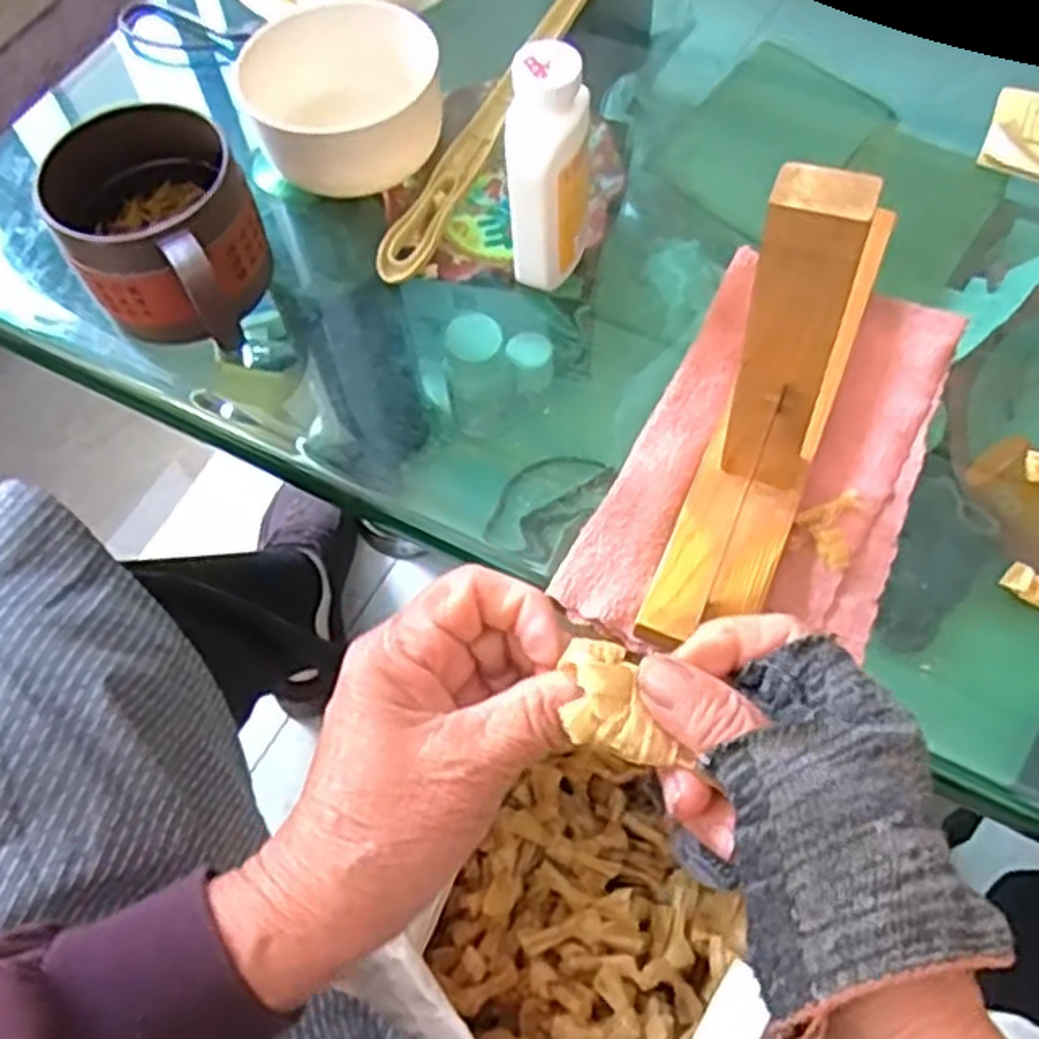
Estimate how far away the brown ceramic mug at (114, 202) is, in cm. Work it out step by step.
Opposite edges: (152, 103), (152, 343)
Actual size ~ 12.1 cm
Apparent size = 343 - 103 = 240 px
Focal length ~ 940 px
Depth = focal length * actual size / apparent size = 940 * 12.1 / 240 = 47.4 cm
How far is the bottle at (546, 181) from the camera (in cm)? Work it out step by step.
Opposite edges: (549, 38), (543, 290)
Actual size ~ 12.0 cm
Apparent size = sqrt((549 - 543)**2 + (290 - 38)**2) = 252 px
Depth = focal length * actual size / apparent size = 940 * 12.0 / 252 = 44.8 cm
